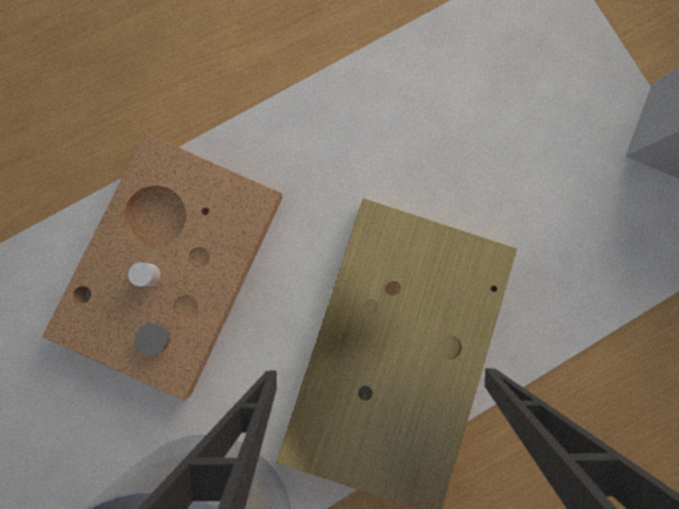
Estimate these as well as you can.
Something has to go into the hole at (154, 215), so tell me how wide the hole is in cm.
4 centimeters
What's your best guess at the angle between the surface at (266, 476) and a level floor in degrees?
87 deg
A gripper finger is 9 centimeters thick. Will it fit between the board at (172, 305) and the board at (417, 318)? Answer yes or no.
no
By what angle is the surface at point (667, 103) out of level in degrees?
90 deg
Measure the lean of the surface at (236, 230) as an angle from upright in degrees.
90 deg
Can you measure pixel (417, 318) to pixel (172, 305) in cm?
17 centimeters
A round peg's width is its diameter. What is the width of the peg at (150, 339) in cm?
2 centimeters
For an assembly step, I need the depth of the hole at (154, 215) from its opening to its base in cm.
1 centimeter
